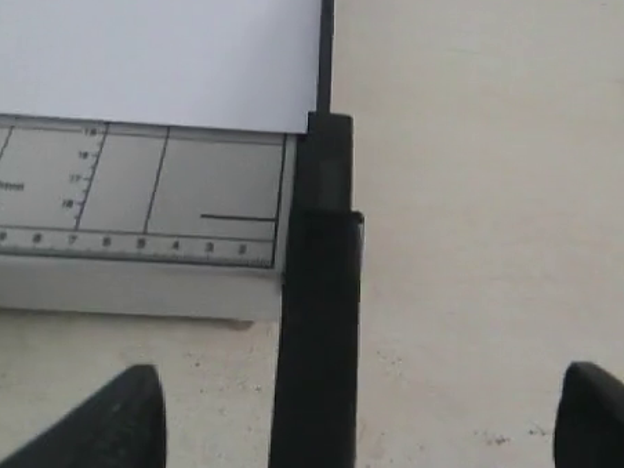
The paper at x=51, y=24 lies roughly twenty-one centimetres from the fingertips.
